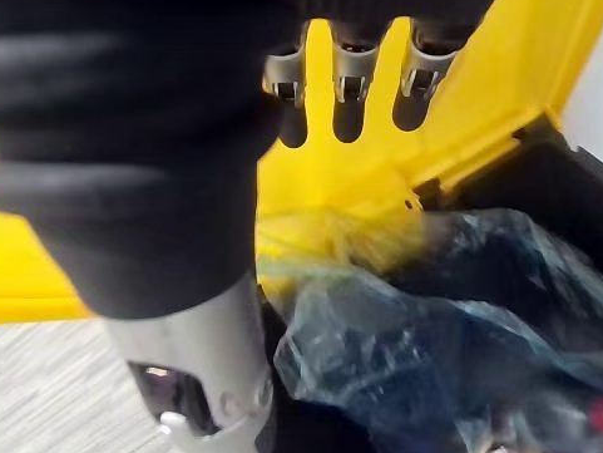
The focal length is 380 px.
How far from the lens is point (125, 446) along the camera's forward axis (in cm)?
94.9

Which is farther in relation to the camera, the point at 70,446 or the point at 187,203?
the point at 70,446

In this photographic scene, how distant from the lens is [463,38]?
107mm

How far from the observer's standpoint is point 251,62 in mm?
63

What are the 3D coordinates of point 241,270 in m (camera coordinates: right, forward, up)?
(-0.015, 0.097, -0.011)

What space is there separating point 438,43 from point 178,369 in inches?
4.52

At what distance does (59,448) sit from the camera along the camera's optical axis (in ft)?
3.569

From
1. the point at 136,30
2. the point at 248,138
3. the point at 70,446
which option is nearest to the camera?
the point at 136,30

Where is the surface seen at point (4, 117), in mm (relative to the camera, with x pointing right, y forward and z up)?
(-38, 50, 14)

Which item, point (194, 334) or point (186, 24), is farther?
point (194, 334)

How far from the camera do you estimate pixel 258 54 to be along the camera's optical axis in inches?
2.47

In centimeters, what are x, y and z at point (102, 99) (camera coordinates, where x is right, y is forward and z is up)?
(-2.7, 5.2, 1.7)

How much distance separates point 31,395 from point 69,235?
5.516 feet

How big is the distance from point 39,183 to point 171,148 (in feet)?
0.067

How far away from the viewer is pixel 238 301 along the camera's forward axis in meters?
0.103

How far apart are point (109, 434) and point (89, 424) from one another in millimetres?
114

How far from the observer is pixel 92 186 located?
0.201ft

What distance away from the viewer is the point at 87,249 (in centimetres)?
7.2

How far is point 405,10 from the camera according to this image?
0.230 feet

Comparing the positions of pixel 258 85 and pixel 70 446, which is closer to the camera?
pixel 258 85

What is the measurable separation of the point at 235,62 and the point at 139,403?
1.159 meters

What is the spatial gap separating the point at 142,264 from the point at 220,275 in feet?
0.062

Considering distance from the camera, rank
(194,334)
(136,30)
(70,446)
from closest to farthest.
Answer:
1. (136,30)
2. (194,334)
3. (70,446)
